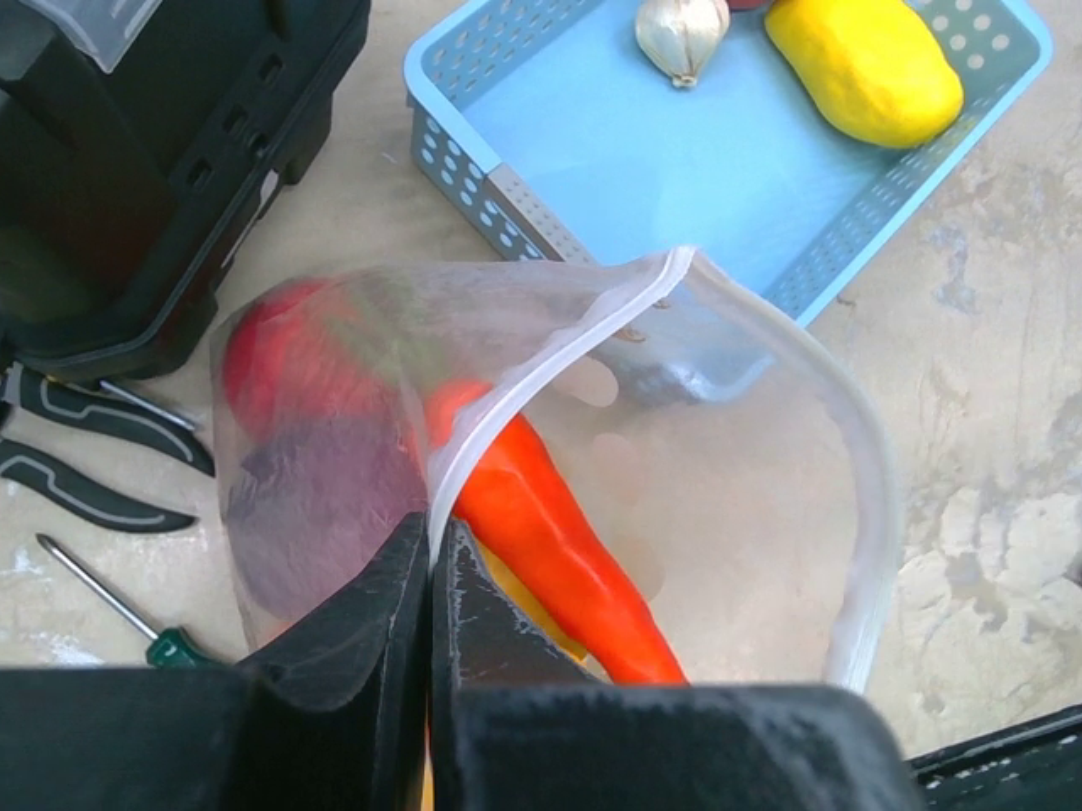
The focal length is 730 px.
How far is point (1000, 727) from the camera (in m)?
0.404
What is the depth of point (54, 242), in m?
0.197
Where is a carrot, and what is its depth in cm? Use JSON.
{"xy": [516, 506], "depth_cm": 24.1}
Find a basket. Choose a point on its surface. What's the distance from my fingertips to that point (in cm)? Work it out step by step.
Where the fingertips would meet: at (438, 529), depth ≈ 14.8 cm
Basket: at (601, 168), depth ≈ 41.4 cm
Ahead = object depth - fingertip depth = 41.4 - 14.8 = 26.6 cm
Right of the fingertips ≈ 7.9 cm
Down from the fingertips ≈ -16.1 cm
Distance = √(ahead² + right² + down²) = √(26.6² + 7.9² + (-16.1)²) = 32.1 cm
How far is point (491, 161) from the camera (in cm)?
31.3
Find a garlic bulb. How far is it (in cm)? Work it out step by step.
Position in the image: (677, 51)
Opposite edges: (639, 43), (717, 43)
Apparent size = 717 - 639 = 78 px
True size ≈ 4.2 cm
Depth = focal length · true size / apparent size = 730 · 4.2 / 78 = 39.3 cm
